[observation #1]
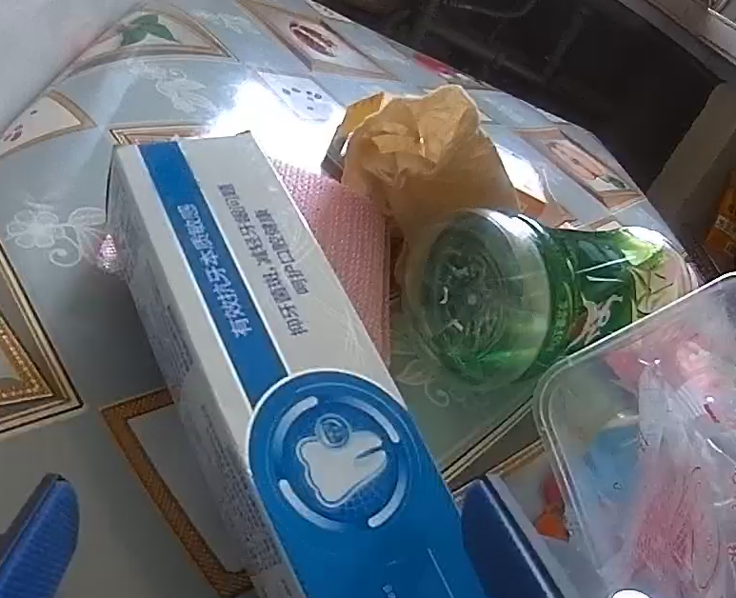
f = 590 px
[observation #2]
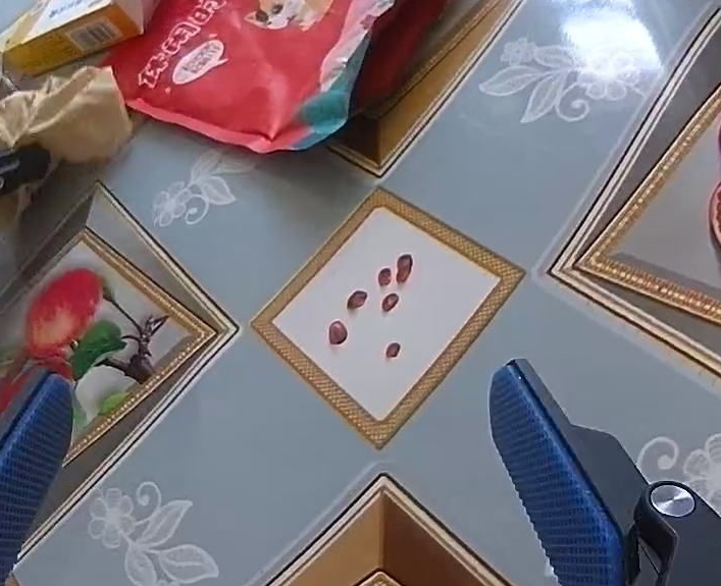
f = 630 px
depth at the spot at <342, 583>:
16 cm
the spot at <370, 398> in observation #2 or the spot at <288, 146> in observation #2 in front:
the spot at <370, 398> in observation #2
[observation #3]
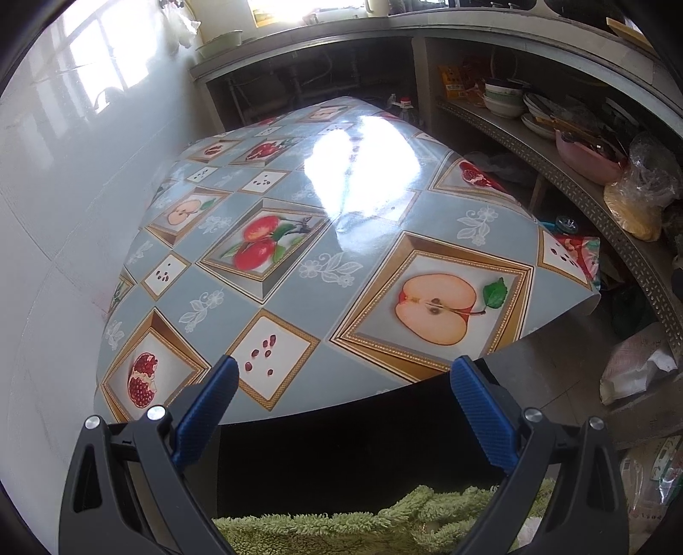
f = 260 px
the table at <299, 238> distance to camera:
27 cm
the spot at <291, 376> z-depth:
18 cm
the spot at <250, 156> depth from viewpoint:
46 cm
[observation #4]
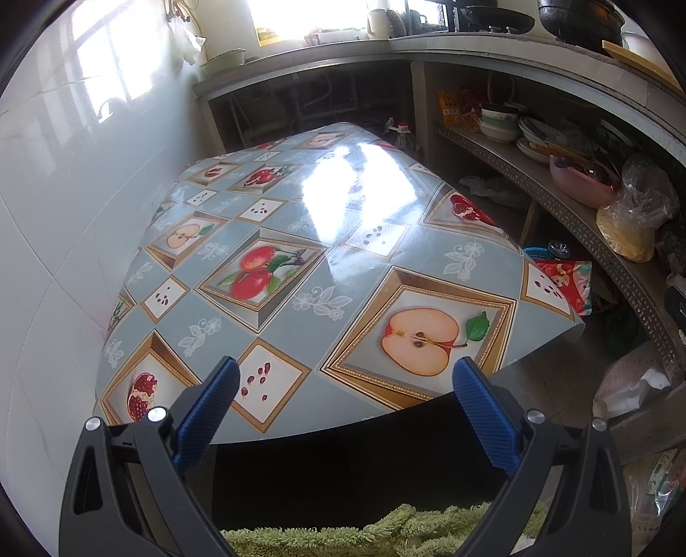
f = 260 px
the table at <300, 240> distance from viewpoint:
32 cm
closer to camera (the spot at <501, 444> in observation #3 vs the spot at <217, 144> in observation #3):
the spot at <501, 444> in observation #3
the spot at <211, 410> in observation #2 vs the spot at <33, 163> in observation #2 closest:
the spot at <211, 410> in observation #2
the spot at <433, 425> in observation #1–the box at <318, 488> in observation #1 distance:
11 cm
